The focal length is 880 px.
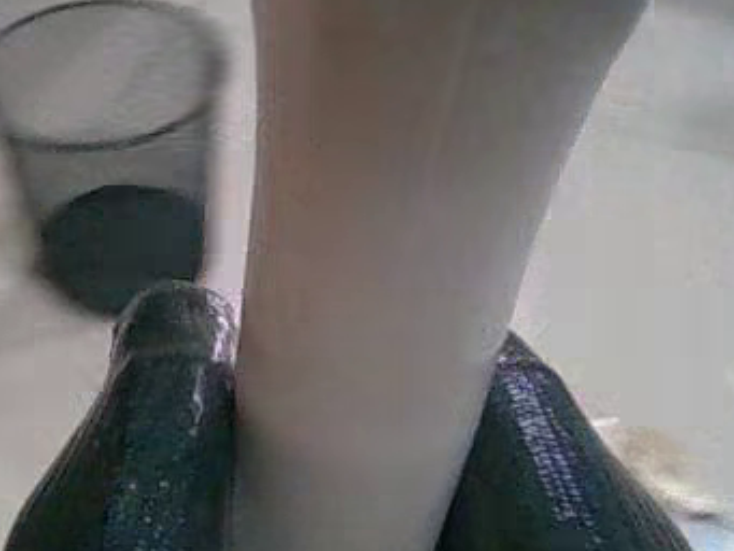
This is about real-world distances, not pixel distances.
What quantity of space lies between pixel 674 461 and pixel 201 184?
49.7 cm

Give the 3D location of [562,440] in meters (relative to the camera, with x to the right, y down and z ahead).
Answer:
(0.014, 0.012, 0.068)

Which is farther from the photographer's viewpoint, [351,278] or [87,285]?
[87,285]

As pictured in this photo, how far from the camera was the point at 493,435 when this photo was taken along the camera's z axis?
7.0 cm

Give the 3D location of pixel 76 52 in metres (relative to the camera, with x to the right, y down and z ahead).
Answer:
(-0.283, -0.217, 0.822)

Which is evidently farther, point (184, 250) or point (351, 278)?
point (184, 250)

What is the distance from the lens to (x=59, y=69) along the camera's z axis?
2.704ft

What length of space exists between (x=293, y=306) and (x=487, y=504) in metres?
0.02

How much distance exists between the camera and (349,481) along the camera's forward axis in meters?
0.07

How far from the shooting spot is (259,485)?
68 millimetres

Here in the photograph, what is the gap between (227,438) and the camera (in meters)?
0.06

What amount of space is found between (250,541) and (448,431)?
1.9 centimetres

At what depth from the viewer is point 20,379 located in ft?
2.60

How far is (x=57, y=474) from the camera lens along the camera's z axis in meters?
0.06

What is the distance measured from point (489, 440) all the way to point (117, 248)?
2.452ft

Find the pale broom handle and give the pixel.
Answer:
[457, 85]

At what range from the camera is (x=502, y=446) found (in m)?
0.07
